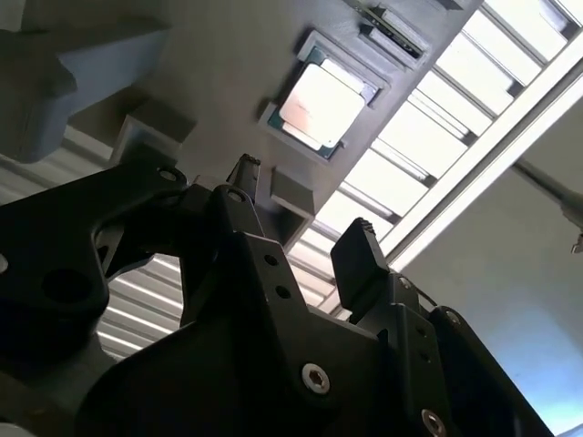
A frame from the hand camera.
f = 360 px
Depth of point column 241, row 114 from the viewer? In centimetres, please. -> Around 23.6 centimetres.
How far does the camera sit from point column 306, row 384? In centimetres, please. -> Around 6.0 centimetres.
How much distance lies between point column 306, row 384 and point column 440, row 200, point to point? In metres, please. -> Around 0.254 metres.
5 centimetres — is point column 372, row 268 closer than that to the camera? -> No.
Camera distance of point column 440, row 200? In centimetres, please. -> Around 28.2 centimetres.
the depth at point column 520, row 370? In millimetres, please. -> Around 1748 millimetres.
